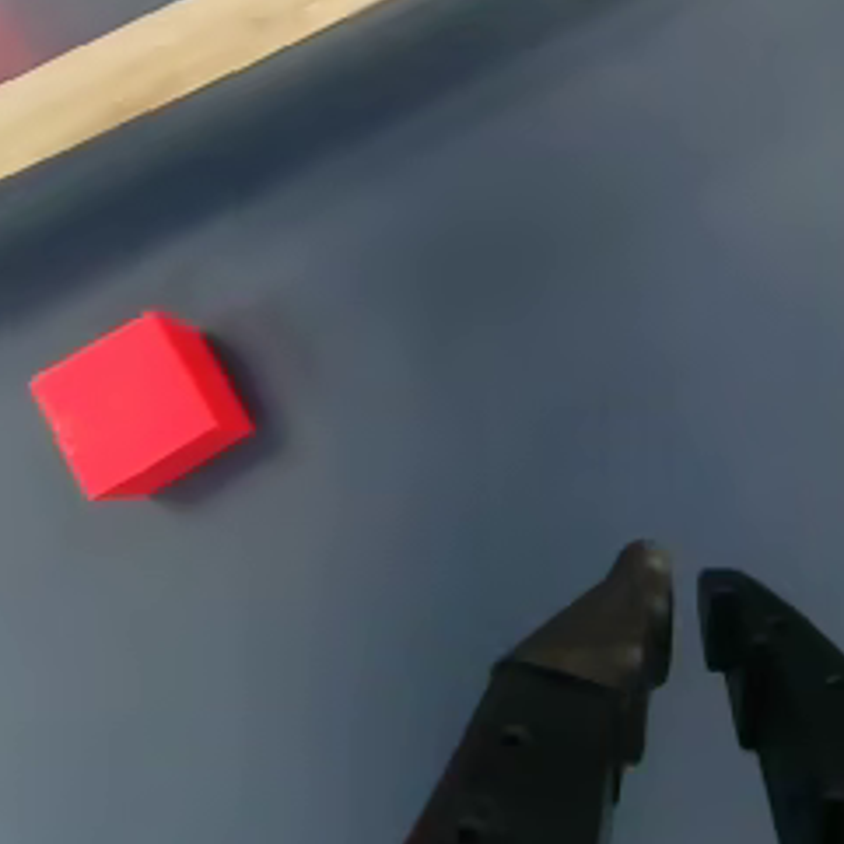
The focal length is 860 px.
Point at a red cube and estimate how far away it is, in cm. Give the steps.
Location: (138, 404)
Opposite edges: (101, 336), (184, 478)
Apparent size = sqrt((184 - 101)**2 + (478 - 336)**2) = 164 px
Real size ~ 3.6 cm
Distance = focal length * real size / apparent size = 860 * 3.6 / 164 = 18.9 cm
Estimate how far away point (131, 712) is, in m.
0.200
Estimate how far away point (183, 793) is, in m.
0.196
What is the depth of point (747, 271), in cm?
23.4
